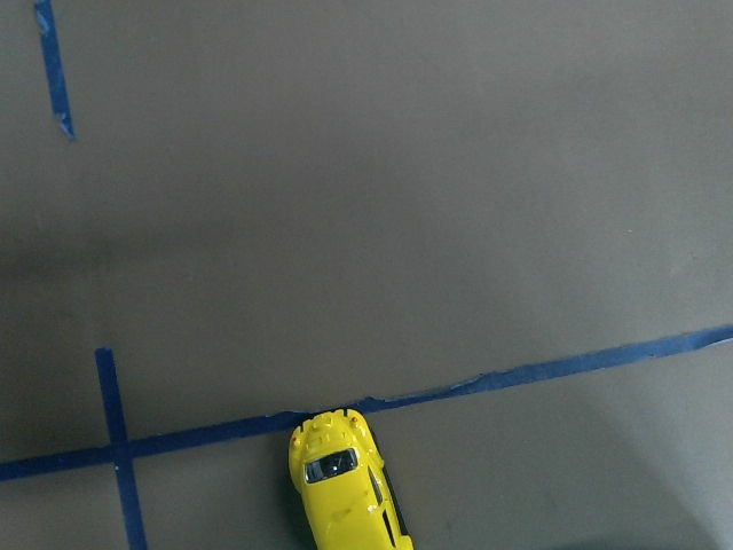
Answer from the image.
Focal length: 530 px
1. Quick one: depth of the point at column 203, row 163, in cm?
30.0 cm
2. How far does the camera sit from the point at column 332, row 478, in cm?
25.5 cm
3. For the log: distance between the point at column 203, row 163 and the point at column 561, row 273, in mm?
211 mm
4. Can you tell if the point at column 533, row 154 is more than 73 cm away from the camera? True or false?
false
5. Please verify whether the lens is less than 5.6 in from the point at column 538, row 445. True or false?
false
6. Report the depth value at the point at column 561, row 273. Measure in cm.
29.3 cm
